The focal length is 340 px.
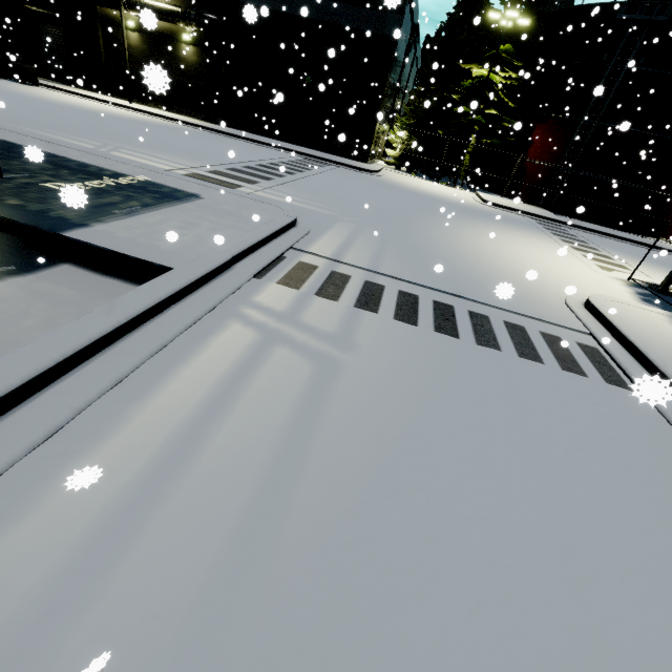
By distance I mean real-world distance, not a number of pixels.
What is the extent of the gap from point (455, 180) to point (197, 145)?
21.0 metres

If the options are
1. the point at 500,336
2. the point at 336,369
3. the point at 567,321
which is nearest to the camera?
the point at 336,369

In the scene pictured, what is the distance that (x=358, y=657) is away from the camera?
1926 mm

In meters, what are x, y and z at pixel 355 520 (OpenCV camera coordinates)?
(0.15, 1.42, 2.59)

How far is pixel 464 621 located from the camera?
7.21 feet

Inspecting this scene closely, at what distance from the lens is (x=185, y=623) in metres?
1.89

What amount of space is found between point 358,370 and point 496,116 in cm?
3011

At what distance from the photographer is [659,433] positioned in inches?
176

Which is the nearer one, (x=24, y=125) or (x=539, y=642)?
(x=539, y=642)

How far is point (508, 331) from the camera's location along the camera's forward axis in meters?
6.21

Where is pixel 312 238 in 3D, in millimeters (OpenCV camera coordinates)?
(-579, -2380, 8234)

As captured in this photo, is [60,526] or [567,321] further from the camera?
[567,321]

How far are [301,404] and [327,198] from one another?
1091cm

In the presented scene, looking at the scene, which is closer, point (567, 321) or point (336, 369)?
point (336, 369)

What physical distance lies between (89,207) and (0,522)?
5.86 metres

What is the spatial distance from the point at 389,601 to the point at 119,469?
7.02 feet

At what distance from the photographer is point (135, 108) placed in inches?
934

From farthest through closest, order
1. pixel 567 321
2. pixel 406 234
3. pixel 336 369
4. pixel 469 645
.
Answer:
1. pixel 406 234
2. pixel 567 321
3. pixel 336 369
4. pixel 469 645

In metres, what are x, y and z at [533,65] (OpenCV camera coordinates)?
(15.21, -20.77, 25.81)

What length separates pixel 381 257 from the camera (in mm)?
8164

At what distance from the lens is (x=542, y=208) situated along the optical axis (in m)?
25.6

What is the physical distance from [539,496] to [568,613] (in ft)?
3.12

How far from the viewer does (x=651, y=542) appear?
3.01 m
